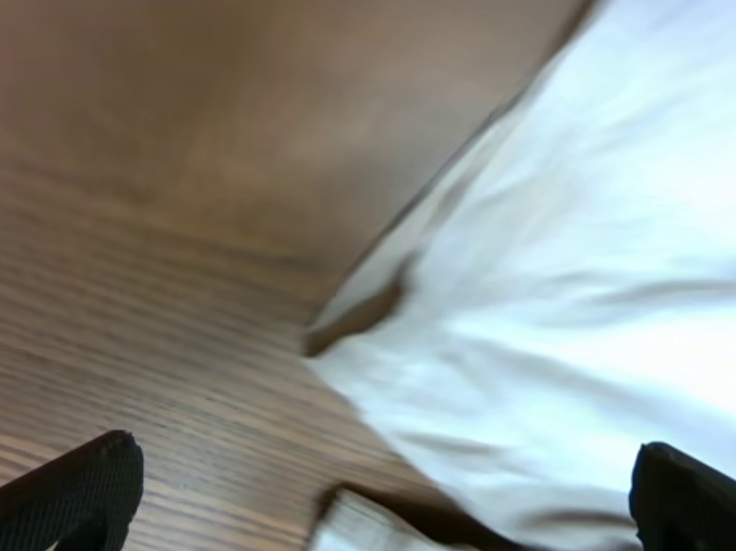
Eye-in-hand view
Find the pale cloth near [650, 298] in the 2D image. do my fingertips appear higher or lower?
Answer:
In the 2D image, the fingertips appear lower than the pale cloth near [650, 298].
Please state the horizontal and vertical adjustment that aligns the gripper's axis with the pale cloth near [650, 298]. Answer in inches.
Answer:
The alignment correction needed for the pale cloth near [650, 298] in the gripper's own frame is 4.7 in right and 1.5 in down.
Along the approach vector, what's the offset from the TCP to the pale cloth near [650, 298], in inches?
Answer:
The pale cloth near [650, 298] lies ahead of the gripper tips, along the gripper axis, by 5.3 in.
